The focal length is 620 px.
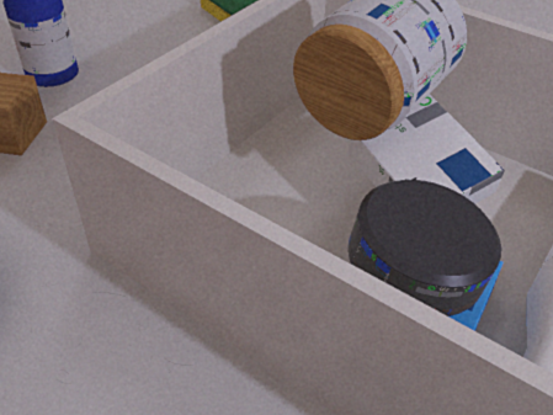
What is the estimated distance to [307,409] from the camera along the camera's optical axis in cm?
37.6

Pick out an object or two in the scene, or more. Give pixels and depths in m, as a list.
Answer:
- can [426,243]: 0.342 m
- bottle [38,24]: 0.570 m
- box [429,154]: 0.432 m

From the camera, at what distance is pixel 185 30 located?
2.303 ft

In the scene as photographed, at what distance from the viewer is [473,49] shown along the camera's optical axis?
500 mm

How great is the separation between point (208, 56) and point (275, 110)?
128 millimetres

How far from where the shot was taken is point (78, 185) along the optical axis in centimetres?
41.2

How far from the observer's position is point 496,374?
0.864ft

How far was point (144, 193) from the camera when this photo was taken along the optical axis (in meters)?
0.363

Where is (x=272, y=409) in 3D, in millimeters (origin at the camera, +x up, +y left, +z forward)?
(-120, 2, 376)

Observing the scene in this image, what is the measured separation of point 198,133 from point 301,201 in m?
0.098

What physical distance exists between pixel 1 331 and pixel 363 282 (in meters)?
0.255

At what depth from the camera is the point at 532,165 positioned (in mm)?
529

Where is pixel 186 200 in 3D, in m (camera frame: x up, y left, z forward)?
(0.004, 0.048, 0.338)

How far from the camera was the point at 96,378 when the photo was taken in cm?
39.0
